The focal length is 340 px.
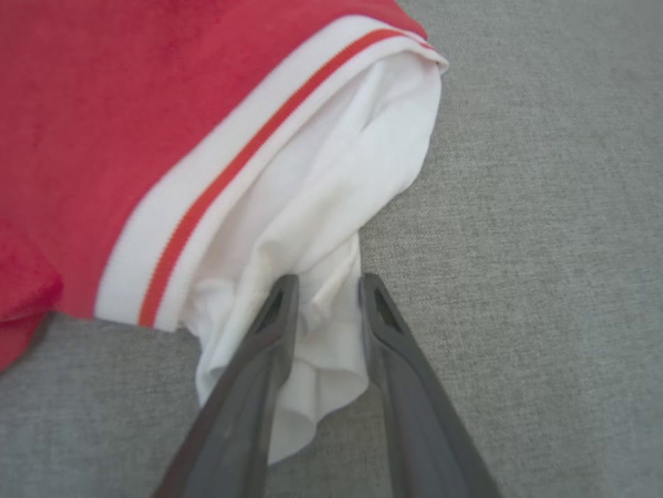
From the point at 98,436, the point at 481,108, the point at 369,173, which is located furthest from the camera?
the point at 481,108

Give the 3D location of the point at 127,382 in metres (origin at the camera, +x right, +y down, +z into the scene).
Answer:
(-0.057, 0.037, 0.092)

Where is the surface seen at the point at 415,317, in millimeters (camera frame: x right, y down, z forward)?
(27, 21, 104)

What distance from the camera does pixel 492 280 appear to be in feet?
0.366

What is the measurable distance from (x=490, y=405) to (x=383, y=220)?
0.067 metres

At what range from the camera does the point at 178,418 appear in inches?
3.55

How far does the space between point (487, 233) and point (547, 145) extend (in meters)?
0.052

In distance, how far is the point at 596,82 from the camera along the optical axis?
15.6 cm

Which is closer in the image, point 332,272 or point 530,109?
point 332,272

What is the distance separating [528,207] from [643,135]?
0.078 meters

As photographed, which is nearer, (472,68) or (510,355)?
(510,355)

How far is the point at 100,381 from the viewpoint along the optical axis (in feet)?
0.301

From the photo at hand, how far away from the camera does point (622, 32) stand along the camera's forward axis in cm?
18.0

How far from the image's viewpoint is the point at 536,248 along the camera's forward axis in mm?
117

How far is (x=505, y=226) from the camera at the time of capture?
0.119 meters

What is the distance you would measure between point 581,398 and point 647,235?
72 mm

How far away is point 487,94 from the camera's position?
0.471 ft

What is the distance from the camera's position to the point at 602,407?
0.325 ft

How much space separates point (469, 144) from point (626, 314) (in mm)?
83

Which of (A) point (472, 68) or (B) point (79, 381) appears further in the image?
(A) point (472, 68)

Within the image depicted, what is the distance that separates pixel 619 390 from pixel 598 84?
0.138 m

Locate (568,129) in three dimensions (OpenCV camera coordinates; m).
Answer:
(0.100, -0.050, 0.141)

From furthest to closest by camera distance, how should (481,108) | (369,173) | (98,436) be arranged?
(481,108) → (369,173) → (98,436)
